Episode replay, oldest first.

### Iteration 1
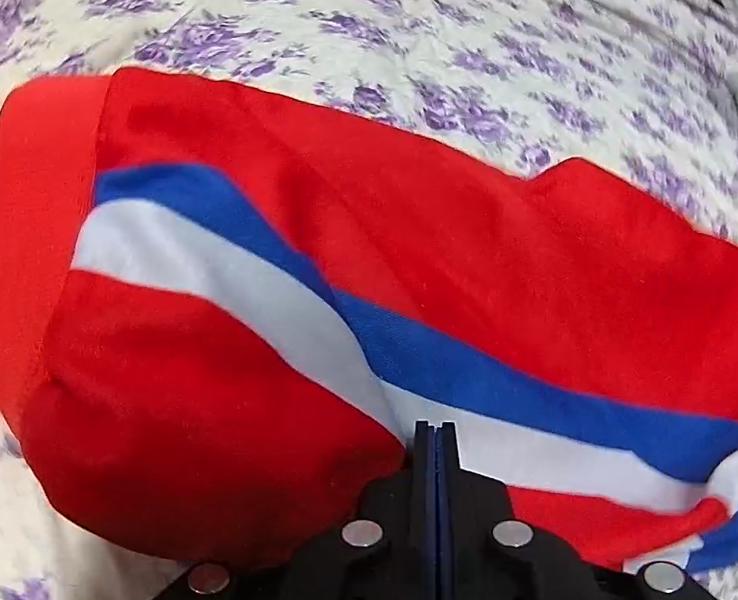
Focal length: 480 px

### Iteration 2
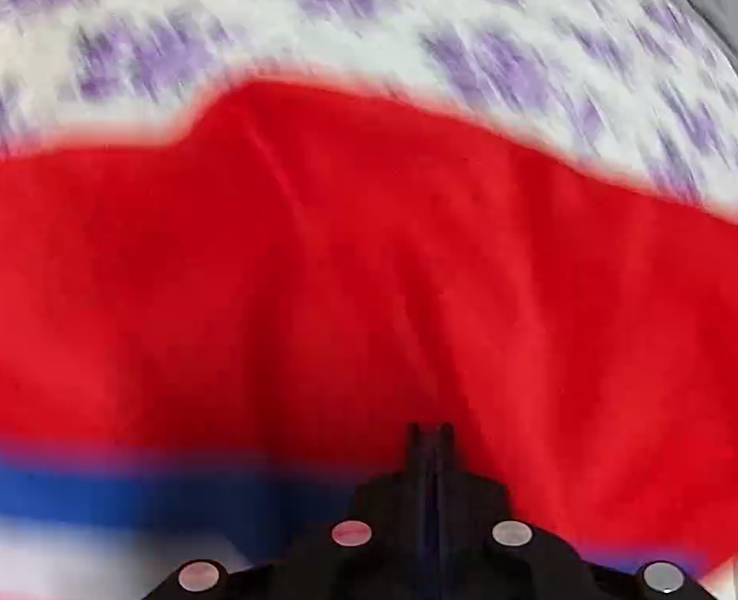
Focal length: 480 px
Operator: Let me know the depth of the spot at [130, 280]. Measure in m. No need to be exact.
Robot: Measured from the camera, the spot at [130, 280] is 0.12 m away.
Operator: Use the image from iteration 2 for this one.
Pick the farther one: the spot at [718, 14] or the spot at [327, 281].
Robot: Comparing the spot at [718, 14] with the spot at [327, 281], the object at greater depth is the spot at [718, 14].
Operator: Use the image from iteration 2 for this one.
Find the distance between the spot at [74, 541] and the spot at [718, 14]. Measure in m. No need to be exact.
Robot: The actual distance between the spot at [74, 541] and the spot at [718, 14] is close to 0.62 m.
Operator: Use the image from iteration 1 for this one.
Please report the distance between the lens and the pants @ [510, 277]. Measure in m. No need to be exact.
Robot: From the lens, the pants @ [510, 277] is about 0.15 m away.
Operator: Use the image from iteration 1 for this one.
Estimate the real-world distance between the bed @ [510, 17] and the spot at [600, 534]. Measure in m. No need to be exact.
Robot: From the bed @ [510, 17] to the spot at [600, 534] it is 0.49 m.
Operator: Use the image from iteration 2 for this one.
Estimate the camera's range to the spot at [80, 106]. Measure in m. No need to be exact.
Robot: The distance between the lens and the spot at [80, 106] is 0.15 m.
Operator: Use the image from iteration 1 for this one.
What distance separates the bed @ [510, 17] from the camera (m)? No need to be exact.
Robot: The z-distance from the camera to the bed @ [510, 17] is 0.43 m.
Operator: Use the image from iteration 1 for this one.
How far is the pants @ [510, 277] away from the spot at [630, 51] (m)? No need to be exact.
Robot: Straight-line distance, the pants @ [510, 277] to the spot at [630, 51]: 0.58 m.
